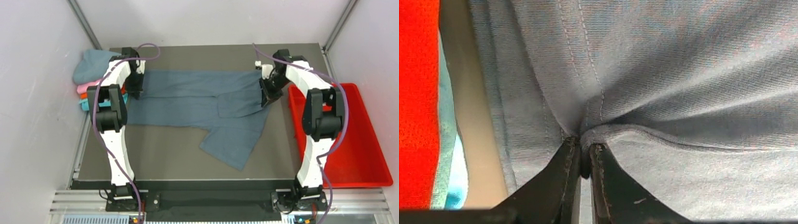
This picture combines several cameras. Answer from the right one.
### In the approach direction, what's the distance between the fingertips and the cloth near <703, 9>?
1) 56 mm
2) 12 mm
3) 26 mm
2

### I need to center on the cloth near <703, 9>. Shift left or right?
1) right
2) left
1

